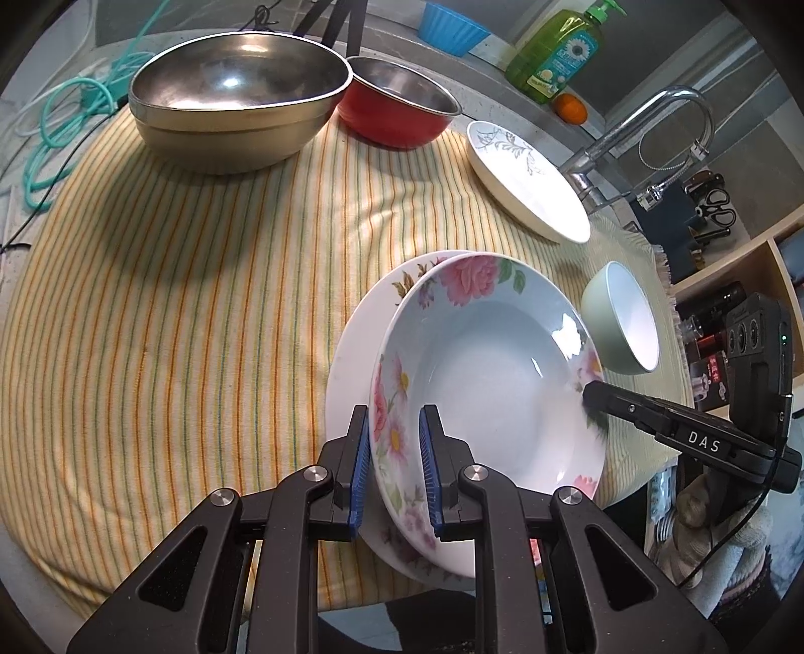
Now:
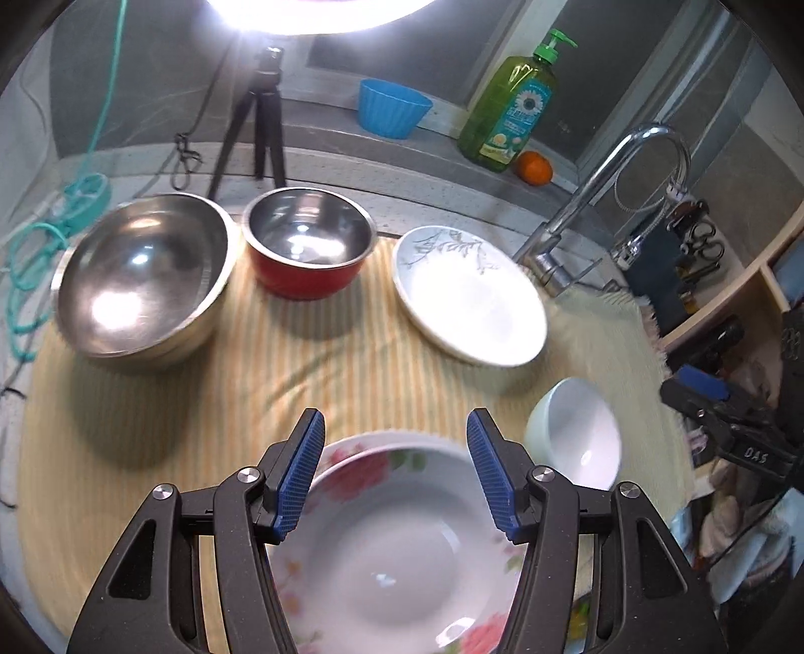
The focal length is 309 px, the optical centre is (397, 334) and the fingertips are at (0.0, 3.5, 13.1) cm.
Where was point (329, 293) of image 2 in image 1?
[410, 147]
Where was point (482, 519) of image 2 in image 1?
[566, 361]
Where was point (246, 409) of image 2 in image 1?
[334, 221]
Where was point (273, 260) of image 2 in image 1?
[378, 94]
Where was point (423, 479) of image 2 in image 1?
[520, 304]
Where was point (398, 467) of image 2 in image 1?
[504, 281]
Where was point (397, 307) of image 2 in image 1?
[468, 175]
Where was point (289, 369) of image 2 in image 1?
[379, 193]
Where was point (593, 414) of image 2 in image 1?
[639, 301]
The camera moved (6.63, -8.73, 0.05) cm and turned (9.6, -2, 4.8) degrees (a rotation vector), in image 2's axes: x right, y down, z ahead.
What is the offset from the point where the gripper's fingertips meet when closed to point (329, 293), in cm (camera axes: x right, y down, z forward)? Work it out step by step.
Match in image 1: (410, 147)
Lens distortion: too large to triangulate
Depth by eye ≈ 24.3 cm
Right of the camera = (x - centre x) × depth / focal length = (329 - 397) × 24.3 / 309 = -5.3 cm
Down from the camera = (y - centre y) × depth / focal length = (293 - 334) × 24.3 / 309 = -3.2 cm
From the fingertips = (right, down, depth) - fingertips = (-5.3, -3.2, 24.3) - (0.0, 3.5, 13.1) = (-5.3, -6.7, 11.2) cm
Would closing now pinch that exact spot? no
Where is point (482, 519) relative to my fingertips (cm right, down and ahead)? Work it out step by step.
Match in image 1: (566, 361)
Lens distortion: too large to triangulate
Depth by eye ≈ 18.4 cm
Right of the camera ≈ 6.0 cm
Down from the camera ≈ 13.0 cm
From the fingertips = (right, down, depth) - fingertips = (6.0, 13.0, 18.4) - (0.0, 3.5, 13.1) = (6.0, 9.5, 5.3) cm
Would closing now pinch that exact spot? no
